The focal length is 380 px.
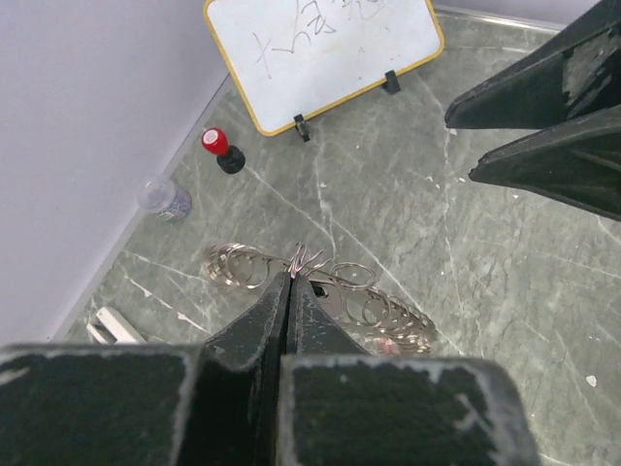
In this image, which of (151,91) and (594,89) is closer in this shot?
(594,89)

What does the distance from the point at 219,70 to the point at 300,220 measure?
1.119 ft

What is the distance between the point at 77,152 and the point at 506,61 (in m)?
0.618

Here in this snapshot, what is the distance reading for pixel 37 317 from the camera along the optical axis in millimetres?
564

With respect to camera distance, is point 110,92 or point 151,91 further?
point 151,91

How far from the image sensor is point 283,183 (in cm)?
56.8

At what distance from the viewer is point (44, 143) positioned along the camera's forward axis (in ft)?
1.573

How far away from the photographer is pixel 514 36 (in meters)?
0.550

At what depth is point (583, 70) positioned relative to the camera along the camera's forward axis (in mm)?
162

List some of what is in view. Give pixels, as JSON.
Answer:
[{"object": "keyring", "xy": [365, 306]}, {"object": "small clear bottle", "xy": [166, 199]}]

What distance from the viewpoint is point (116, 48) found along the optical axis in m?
0.508

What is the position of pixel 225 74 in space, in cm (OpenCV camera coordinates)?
(-15.4, -29.5, 69.3)

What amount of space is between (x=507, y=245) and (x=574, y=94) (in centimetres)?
31.3

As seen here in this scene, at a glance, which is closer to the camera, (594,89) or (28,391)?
(28,391)

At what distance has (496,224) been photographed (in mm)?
466

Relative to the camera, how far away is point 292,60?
1.809 ft

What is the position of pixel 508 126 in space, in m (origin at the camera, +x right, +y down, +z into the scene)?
(0.098, -0.053, 0.185)

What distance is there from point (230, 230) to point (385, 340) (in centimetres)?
27.3
